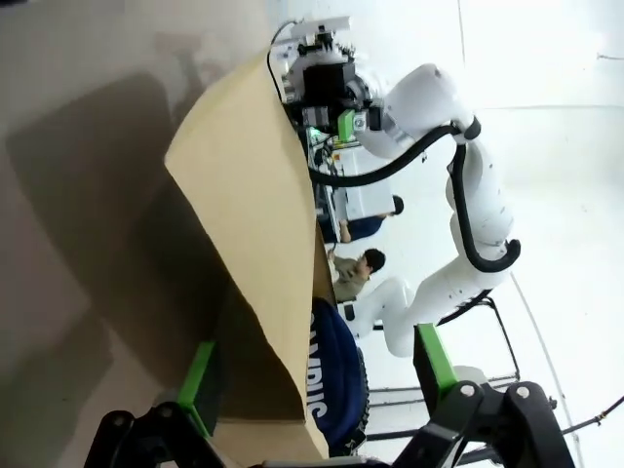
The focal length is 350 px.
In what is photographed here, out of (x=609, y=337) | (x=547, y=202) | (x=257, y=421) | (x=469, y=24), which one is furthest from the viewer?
(x=547, y=202)

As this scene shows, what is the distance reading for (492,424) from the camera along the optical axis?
8.7 cm

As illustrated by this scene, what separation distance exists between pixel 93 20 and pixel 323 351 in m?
0.362

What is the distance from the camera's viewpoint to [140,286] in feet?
0.632

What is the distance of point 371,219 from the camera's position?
2755 millimetres

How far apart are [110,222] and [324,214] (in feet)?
8.122

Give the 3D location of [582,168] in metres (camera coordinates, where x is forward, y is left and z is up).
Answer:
(4.001, -3.920, 1.033)

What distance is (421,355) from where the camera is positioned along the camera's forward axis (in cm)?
13.0

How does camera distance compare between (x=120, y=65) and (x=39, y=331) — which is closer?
(x=39, y=331)

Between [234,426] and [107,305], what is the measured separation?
0.398ft

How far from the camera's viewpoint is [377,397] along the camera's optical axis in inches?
103.51

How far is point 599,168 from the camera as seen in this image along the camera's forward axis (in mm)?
3935

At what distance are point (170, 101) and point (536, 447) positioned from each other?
0.296 metres

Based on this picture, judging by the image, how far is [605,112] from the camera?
133.97 inches

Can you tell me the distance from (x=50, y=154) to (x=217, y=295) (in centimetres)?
20.0

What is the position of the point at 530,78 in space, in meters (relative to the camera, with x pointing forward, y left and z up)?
(3.375, -2.628, 1.938)

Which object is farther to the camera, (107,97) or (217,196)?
(107,97)

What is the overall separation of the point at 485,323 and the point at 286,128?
10.577 feet

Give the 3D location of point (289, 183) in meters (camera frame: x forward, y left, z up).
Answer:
(0.271, 0.018, 0.043)

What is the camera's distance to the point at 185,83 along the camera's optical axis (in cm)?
27.4

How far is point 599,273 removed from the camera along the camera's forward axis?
3123mm

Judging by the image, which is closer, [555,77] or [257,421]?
[257,421]

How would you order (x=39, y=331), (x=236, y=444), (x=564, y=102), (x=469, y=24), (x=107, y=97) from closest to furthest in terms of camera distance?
(x=39, y=331), (x=107, y=97), (x=236, y=444), (x=469, y=24), (x=564, y=102)
